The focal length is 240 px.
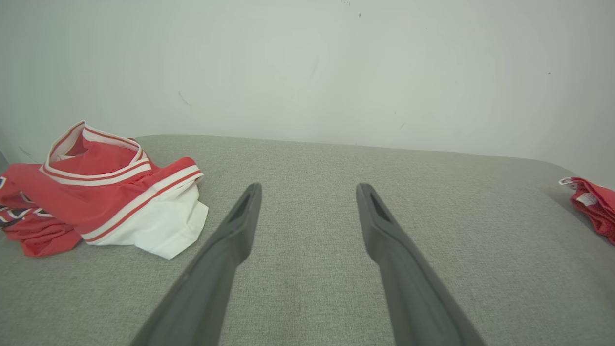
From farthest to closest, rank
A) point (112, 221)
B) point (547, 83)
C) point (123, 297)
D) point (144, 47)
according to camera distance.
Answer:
point (547, 83)
point (144, 47)
point (112, 221)
point (123, 297)

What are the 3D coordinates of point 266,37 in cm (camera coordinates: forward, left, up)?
(51.2, 9.1, 29.8)

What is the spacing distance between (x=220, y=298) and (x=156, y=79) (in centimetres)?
62.3

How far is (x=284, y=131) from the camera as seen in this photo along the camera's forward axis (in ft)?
2.090

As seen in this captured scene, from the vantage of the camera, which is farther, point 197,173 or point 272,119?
point 272,119

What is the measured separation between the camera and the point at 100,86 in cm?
53.1

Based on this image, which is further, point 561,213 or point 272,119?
point 272,119

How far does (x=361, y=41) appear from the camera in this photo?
53.2 centimetres

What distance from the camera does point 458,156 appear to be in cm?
51.6

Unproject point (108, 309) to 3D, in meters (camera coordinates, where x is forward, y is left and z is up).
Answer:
(0.188, 0.163, -0.112)

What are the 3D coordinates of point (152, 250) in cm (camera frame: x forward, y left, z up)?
(22.0, 14.6, -7.3)

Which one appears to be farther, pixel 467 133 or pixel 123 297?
pixel 467 133

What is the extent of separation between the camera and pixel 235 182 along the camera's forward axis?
330mm

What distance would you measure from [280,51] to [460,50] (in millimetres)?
437

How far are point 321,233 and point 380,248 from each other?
195 millimetres

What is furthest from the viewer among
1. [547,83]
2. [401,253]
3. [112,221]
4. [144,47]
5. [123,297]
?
[547,83]

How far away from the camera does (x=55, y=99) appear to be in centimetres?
53.4

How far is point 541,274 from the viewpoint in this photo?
0.264 meters

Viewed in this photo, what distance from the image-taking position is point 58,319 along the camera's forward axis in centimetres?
17.8

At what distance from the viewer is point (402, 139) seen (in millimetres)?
684

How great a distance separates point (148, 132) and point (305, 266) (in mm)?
584

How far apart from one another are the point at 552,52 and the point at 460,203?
0.599m

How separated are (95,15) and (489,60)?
0.910 metres
